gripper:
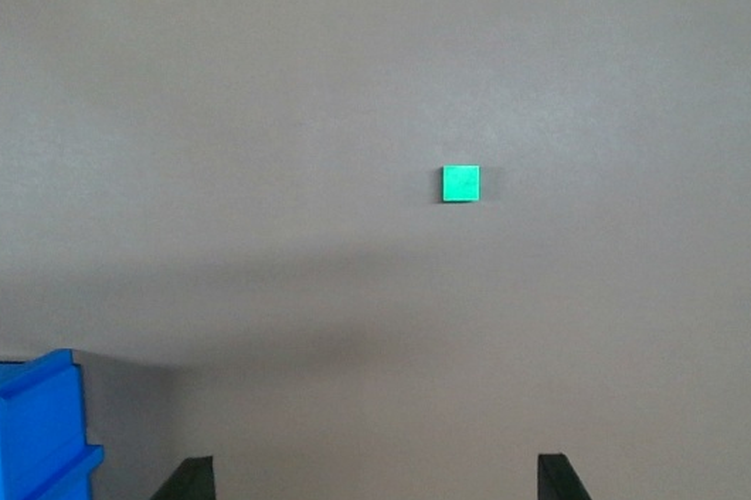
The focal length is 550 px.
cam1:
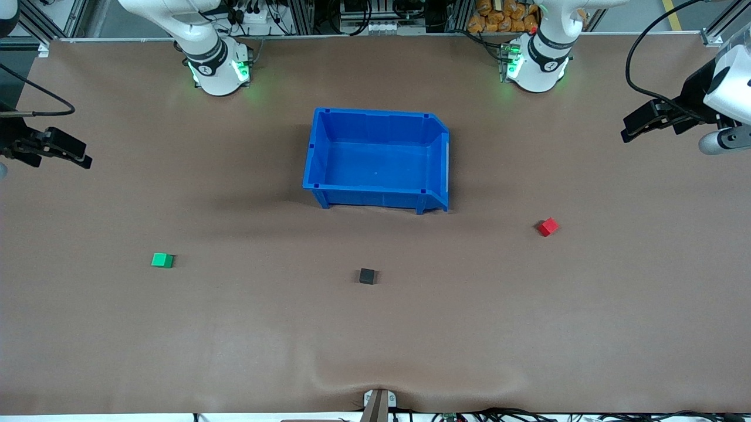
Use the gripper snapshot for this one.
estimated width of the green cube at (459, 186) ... 3.7 centimeters
